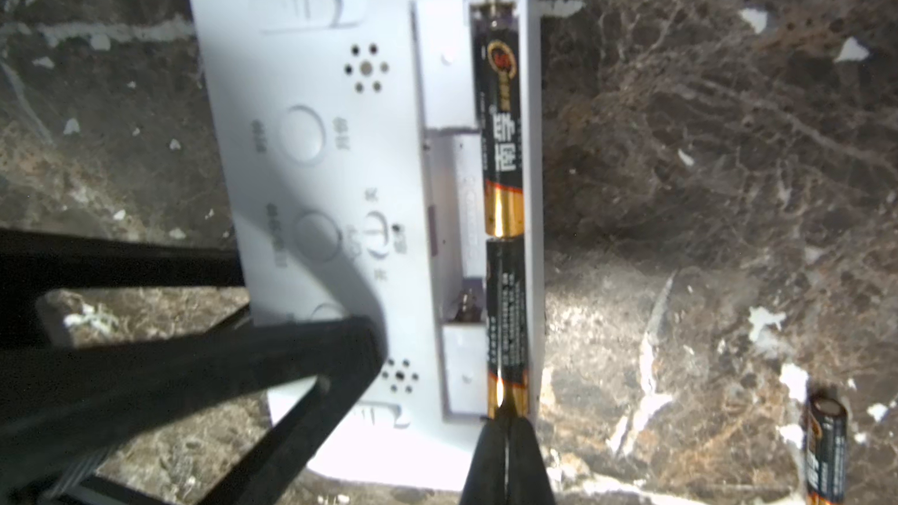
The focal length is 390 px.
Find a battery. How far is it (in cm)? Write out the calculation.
Position in the image: (506, 304)
Opposite edges: (506, 239), (508, 399)
Size in the image = sqrt((508 - 506)**2 + (399 - 239)**2) = 160 px
Physical size ~ 3.6 cm
Distance from the camera = focal length * physical size / size in the image = 390 * 3.6 / 160 = 8.8 cm
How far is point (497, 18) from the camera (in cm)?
8.0
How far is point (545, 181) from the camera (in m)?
0.131
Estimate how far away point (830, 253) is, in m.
0.123
